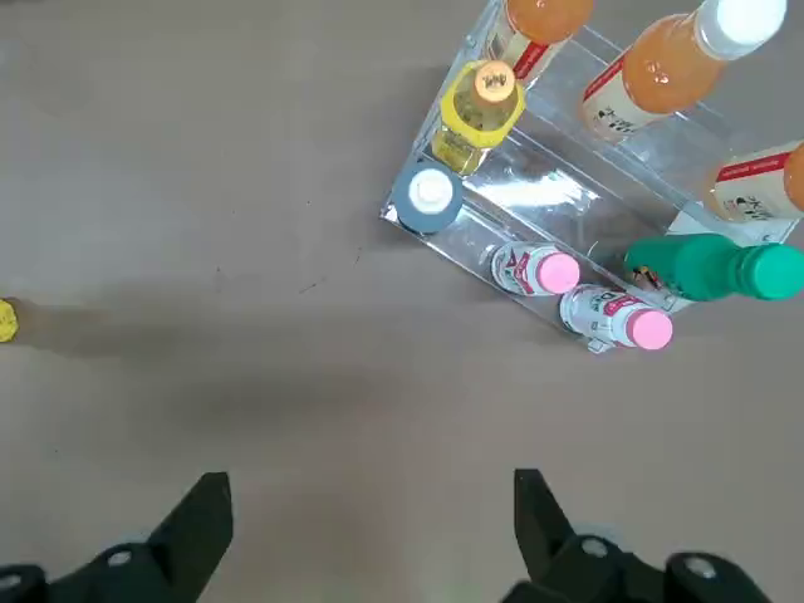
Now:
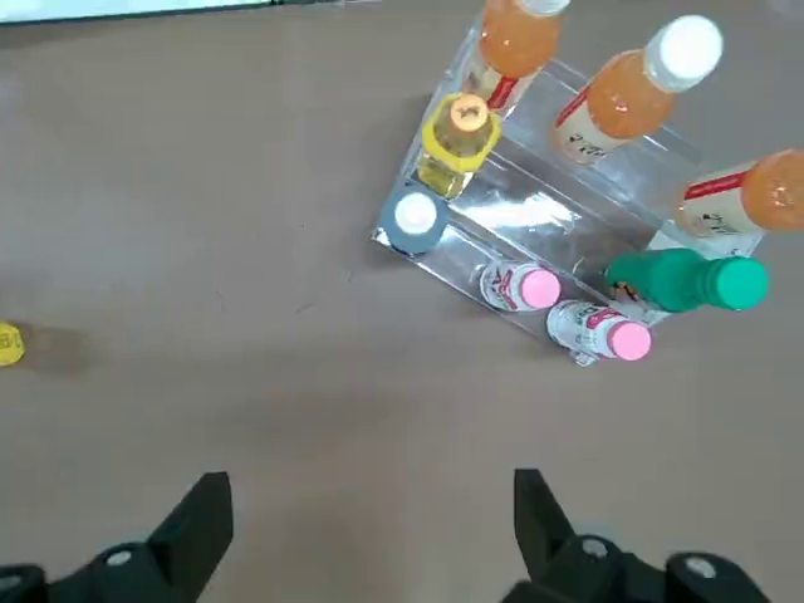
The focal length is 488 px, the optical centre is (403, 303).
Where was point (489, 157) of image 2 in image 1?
[508, 132]
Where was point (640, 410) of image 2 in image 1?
[652, 398]
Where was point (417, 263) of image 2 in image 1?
[427, 242]
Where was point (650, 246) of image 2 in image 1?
[673, 230]
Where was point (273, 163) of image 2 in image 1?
[278, 136]
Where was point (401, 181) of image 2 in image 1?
[413, 156]
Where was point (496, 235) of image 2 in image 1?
[512, 215]
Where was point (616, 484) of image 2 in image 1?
[625, 472]
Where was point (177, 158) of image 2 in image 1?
[178, 129]
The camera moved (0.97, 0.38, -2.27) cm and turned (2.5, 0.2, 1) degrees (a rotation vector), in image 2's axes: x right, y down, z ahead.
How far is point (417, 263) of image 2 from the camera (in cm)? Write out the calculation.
Match in image 1: (427, 242)
Lens distortion: small
Without the rotation = (427, 242) rotated by (-2.5, -0.2, -1) degrees = (424, 263)
Disparity in x = 424 - 417 = 7 px, too small to triangulate
Depth by eye: about 68.2 cm
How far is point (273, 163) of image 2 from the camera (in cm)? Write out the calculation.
Match in image 1: (278, 136)
Lens distortion: small
Without the rotation = (278, 136) rotated by (-2.5, -0.2, -1) degrees = (275, 161)
Disparity in x = 275 - 273 = 2 px, too small to triangulate
Depth by eye: about 67.5 cm
